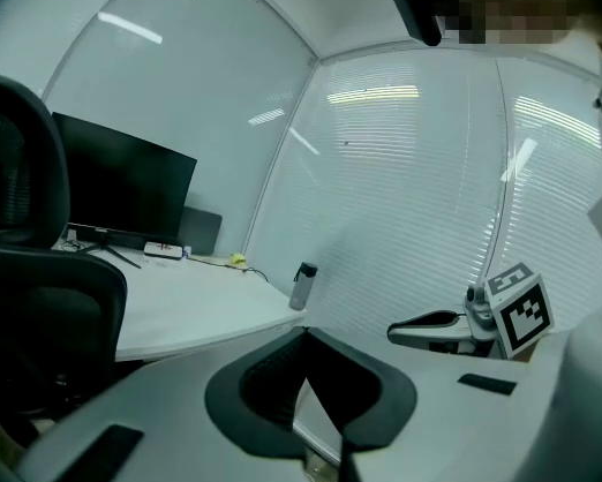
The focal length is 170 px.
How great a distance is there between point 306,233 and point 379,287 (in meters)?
0.442

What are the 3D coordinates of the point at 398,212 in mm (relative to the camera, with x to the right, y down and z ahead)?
(381, -111, 622)

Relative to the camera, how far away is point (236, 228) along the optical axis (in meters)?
1.021

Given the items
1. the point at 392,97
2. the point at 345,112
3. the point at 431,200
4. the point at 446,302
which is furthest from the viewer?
the point at 345,112

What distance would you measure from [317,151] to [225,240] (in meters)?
0.737

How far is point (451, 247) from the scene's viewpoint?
490 millimetres

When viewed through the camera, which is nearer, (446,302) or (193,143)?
(446,302)

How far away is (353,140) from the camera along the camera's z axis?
2.549 ft

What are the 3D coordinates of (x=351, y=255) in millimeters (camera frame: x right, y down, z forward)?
(214, 62, 725)

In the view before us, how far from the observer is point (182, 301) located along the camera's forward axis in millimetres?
420

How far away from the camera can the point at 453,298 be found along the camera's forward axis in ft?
1.516

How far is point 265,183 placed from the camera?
3.467 ft

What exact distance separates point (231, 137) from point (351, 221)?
0.745m

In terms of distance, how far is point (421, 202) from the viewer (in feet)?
1.868

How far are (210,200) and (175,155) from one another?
0.315m

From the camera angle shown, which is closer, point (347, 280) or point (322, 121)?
point (347, 280)

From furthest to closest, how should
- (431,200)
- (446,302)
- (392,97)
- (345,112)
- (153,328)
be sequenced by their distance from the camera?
(345,112)
(392,97)
(431,200)
(446,302)
(153,328)

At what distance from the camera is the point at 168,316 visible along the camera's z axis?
1.133ft

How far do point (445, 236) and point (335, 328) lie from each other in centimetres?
58.2

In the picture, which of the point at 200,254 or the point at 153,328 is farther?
the point at 200,254

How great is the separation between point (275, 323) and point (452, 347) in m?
0.483

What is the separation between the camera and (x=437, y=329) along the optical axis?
157mm

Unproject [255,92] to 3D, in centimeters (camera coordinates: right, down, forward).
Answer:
(-25.8, -82.0, 78.0)
